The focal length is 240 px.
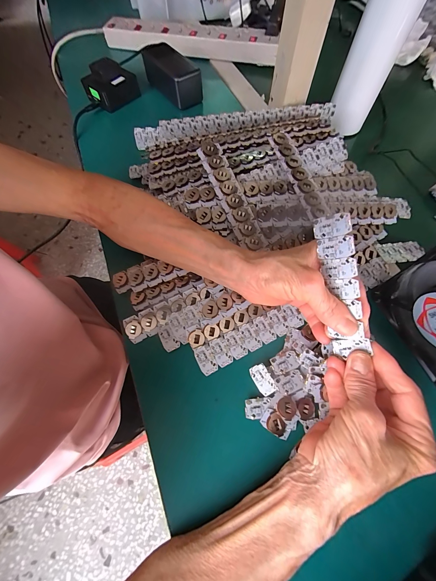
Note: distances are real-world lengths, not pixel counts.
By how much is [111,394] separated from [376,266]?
415 mm

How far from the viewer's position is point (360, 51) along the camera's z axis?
24.17 inches

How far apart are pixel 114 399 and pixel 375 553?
34.3 centimetres

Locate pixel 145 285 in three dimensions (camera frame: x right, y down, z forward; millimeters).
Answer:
(-86, -6, 282)

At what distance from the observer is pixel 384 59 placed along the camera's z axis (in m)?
0.585

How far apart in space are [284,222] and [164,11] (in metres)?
0.636

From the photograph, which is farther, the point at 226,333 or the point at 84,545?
the point at 84,545

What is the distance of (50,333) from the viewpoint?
0.300m

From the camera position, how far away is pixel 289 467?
0.186m

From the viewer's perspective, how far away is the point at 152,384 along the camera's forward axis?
0.254m

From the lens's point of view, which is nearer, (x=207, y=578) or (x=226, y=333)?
(x=207, y=578)

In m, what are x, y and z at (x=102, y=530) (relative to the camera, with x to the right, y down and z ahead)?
(-0.380, 0.793, 0.792)

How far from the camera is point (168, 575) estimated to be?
0.174m

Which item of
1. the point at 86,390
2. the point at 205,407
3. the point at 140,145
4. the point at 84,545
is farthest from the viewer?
the point at 84,545

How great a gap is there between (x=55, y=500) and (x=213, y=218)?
112.7 centimetres

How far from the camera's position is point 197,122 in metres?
0.357

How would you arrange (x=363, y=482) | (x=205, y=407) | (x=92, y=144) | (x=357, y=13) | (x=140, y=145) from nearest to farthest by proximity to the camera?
(x=363, y=482), (x=205, y=407), (x=140, y=145), (x=92, y=144), (x=357, y=13)

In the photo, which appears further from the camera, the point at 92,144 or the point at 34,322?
the point at 92,144

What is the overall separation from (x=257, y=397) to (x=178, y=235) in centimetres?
18.5

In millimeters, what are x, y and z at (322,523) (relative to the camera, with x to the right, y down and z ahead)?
(66, 148, 152)

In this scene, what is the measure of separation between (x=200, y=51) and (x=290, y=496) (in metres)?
0.730

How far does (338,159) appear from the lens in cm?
31.4

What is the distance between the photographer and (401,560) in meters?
0.192
